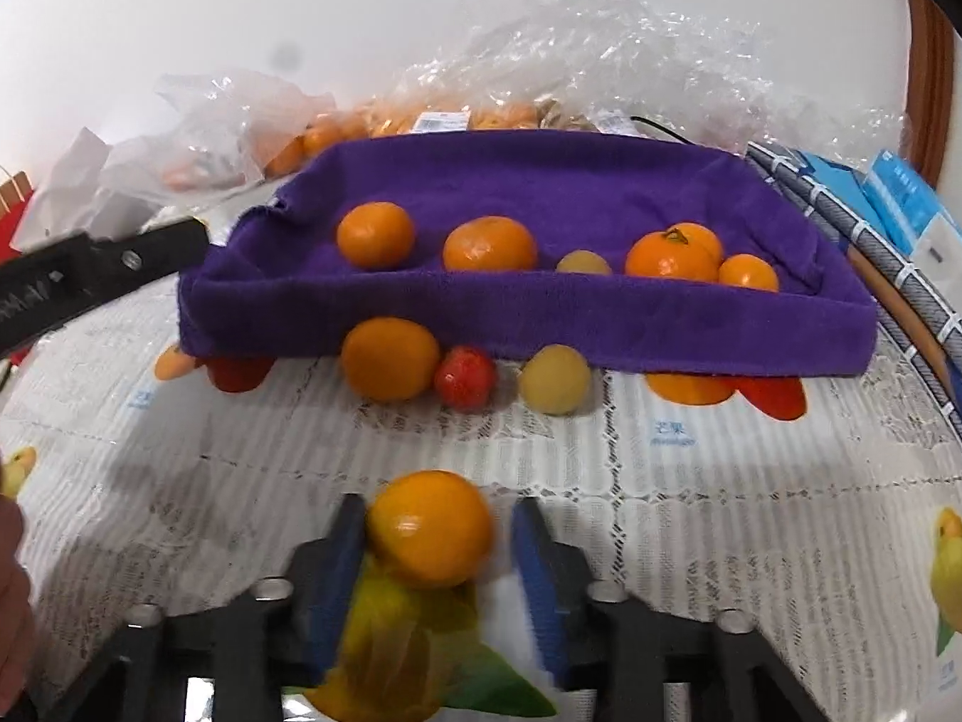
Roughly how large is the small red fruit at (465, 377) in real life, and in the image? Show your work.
Physical size ≈ 2.2 cm
Opposite edges: (452, 407), (478, 349)
Size in the image = √((478 - 452)² + (407 - 349)²) = 64 px
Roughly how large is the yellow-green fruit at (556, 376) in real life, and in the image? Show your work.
Physical size ≈ 2.5 cm
Opposite edges: (539, 412), (571, 348)
Size in the image = √((571 - 539)² + (412 - 348)²) = 72 px
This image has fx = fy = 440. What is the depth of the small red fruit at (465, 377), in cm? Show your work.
Depth = focal length × physical size / size in the image = 440 × 2.2 / 64 = 15.1 cm
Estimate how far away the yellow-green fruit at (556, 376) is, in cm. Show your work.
Depth = focal length × physical size / size in the image = 440 × 2.5 / 72 = 15.3 cm
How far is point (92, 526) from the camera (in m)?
0.140
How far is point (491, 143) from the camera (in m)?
0.290
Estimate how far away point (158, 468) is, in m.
0.160
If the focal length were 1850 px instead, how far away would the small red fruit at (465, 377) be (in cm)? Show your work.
Depth = focal length × physical size / size in the image = 1850 × 2.2 / 64 = 63.6 cm
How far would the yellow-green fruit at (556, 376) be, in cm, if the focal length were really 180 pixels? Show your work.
Depth = focal length × physical size / size in the image = 180 × 2.5 / 72 = 6.2 cm
